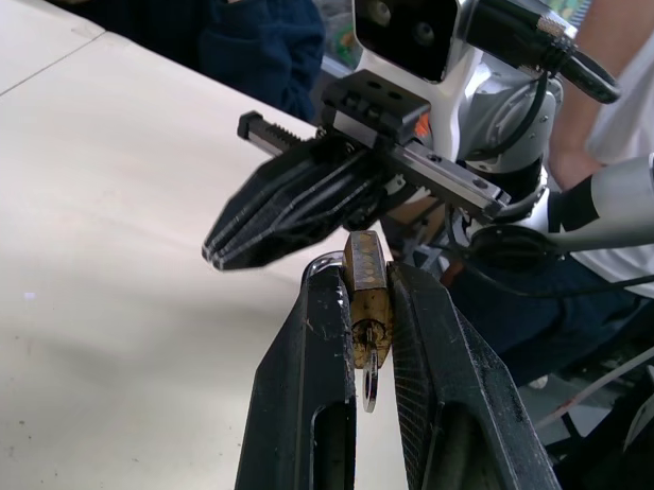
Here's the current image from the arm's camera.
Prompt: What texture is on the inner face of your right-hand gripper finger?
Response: It has a ridged, grid-like texture on its black surface.

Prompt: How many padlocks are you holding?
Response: Just one.

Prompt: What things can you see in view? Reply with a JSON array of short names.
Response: ["padlock", "key", "black gripper fingers", "another robot arm with a black gripper", "white tabletop", "cables", "people in the background"]

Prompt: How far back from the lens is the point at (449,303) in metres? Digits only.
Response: 0.077

